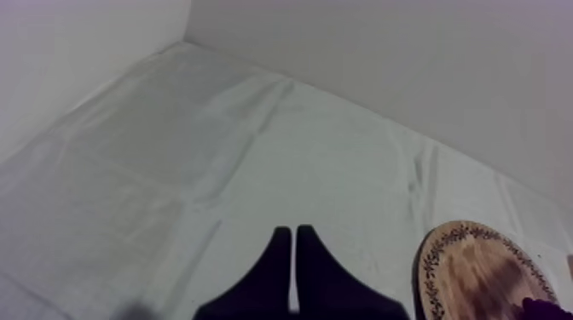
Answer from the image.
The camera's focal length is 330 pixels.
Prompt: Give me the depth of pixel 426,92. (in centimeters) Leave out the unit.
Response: 56.4

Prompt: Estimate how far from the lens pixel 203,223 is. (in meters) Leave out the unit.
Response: 0.332

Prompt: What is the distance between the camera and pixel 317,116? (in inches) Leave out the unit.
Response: 21.5

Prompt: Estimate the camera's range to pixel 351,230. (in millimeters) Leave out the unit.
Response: 373

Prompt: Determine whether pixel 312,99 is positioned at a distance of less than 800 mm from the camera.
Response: yes

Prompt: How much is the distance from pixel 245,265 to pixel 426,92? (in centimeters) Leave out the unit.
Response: 45.7

